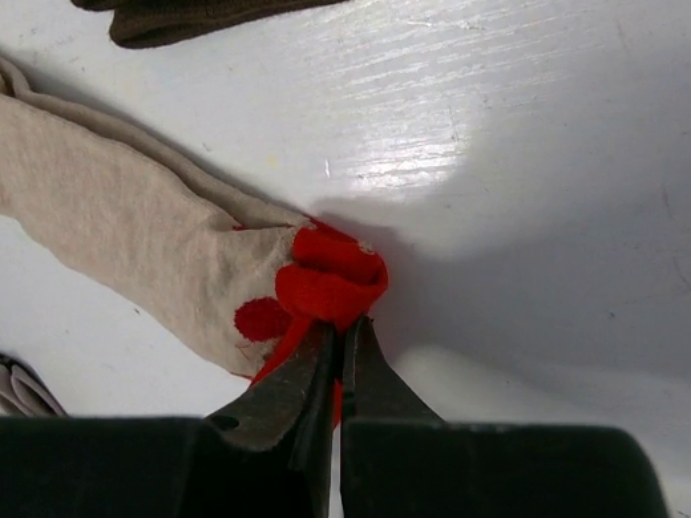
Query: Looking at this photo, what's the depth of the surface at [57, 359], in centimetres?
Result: It's about 33.3 centimetres away.
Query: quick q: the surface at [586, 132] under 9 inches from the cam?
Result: yep
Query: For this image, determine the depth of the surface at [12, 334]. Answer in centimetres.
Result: Estimated at 35.3 centimetres.
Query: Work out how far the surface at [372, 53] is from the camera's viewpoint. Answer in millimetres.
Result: Depth: 112 millimetres.
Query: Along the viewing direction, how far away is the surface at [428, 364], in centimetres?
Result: 15.8 centimetres from the camera.
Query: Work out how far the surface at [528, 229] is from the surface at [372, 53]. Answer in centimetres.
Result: About 5.1 centimetres apart.
